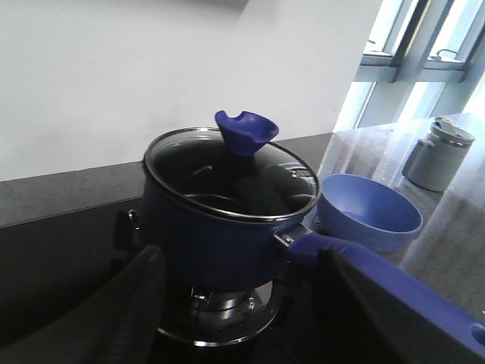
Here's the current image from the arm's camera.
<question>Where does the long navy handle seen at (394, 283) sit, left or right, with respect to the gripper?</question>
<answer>right</answer>
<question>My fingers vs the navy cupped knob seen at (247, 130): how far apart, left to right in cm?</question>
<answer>right: 0.8 centimeters</answer>
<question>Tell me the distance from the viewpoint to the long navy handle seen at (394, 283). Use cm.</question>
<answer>22.4 centimeters</answer>
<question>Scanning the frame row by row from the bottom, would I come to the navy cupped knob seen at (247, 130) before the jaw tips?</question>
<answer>no</answer>
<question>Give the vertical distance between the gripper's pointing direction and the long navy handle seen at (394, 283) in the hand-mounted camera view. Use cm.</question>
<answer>down: 7.2 centimeters</answer>
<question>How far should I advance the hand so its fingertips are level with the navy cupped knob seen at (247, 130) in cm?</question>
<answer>23.9 centimeters</answer>
